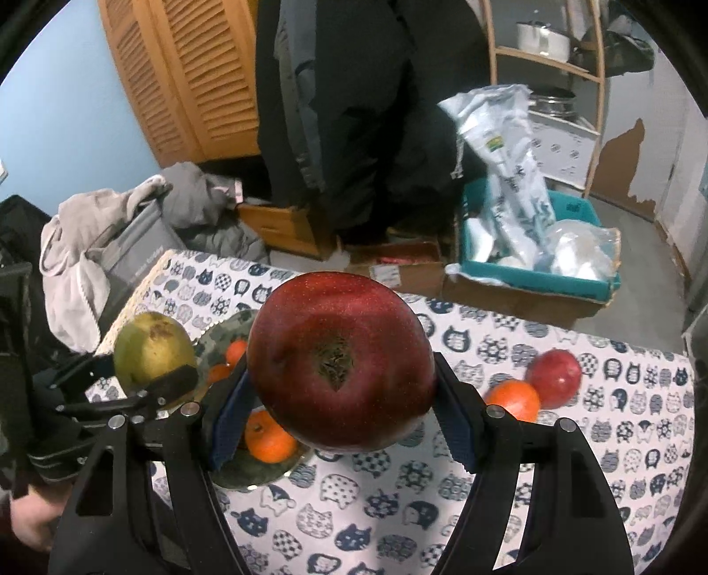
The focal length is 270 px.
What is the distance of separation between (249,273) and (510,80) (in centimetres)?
79.0

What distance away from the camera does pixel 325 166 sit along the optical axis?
1.669ft

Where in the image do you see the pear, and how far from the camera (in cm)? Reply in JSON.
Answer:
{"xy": [153, 350], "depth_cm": 14.3}

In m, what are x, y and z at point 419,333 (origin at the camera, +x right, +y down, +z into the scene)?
(0.026, 0.016, 0.090)

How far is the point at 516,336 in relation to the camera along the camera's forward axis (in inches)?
11.59

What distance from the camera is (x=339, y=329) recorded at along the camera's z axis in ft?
0.267

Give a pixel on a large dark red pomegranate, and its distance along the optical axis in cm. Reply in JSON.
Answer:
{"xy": [341, 358], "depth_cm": 7.9}

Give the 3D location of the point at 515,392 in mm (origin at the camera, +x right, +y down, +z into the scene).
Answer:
(177, 108, 224)

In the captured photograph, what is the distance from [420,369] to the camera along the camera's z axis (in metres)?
0.084

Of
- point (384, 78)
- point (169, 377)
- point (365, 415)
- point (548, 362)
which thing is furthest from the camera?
point (384, 78)

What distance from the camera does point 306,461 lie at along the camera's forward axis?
258 millimetres

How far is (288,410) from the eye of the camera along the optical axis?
80mm

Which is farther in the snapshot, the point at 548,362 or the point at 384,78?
the point at 384,78

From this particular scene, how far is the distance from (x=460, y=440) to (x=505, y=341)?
11.15 inches

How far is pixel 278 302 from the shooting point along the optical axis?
0.091 m

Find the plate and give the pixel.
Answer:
(252,476)

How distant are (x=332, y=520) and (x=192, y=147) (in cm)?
106.1

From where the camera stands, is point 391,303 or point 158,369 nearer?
point 391,303

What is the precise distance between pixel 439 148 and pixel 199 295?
54.0 cm

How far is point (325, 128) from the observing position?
17.24 inches
